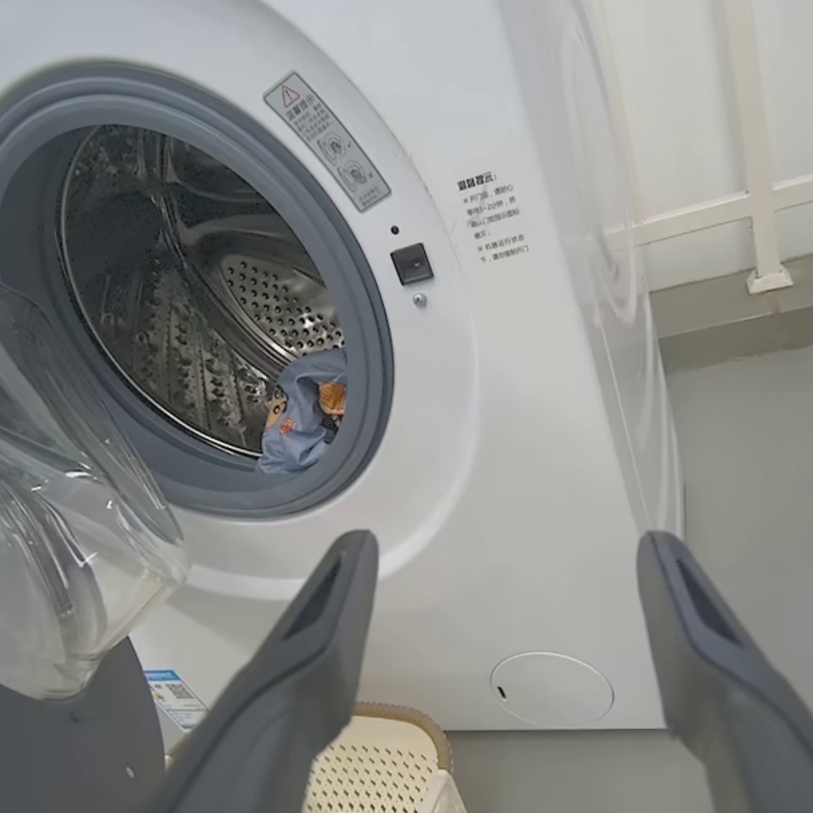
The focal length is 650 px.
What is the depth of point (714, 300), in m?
1.024
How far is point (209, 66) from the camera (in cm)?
34.3
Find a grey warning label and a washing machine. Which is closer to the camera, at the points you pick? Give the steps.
Grey warning label: at (325, 137), depth ≈ 35.0 cm
Washing machine: at (552, 405), depth ≈ 38.6 cm
Depths: 35.0 < 38.6
Closer: grey warning label
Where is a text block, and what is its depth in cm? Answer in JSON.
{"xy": [488, 214], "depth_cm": 33.9}
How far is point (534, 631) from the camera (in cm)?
48.5
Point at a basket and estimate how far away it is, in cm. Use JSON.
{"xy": [393, 792], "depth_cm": 52.8}
